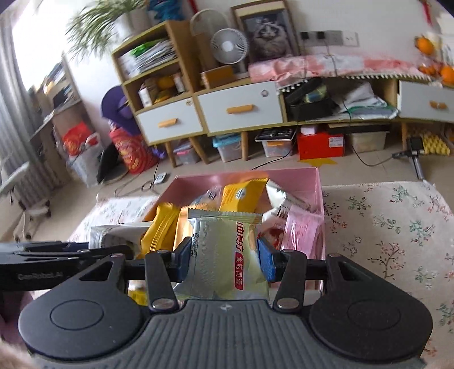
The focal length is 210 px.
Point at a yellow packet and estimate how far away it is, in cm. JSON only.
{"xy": [241, 196], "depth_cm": 27.8}
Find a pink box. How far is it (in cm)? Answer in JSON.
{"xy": [301, 182], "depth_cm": 31.0}
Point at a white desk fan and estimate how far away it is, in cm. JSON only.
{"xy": [229, 44], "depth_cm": 80.3}
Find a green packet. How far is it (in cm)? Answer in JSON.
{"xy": [224, 269], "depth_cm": 12.4}
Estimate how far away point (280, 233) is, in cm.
21.2
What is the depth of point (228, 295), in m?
0.11
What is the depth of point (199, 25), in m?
0.84
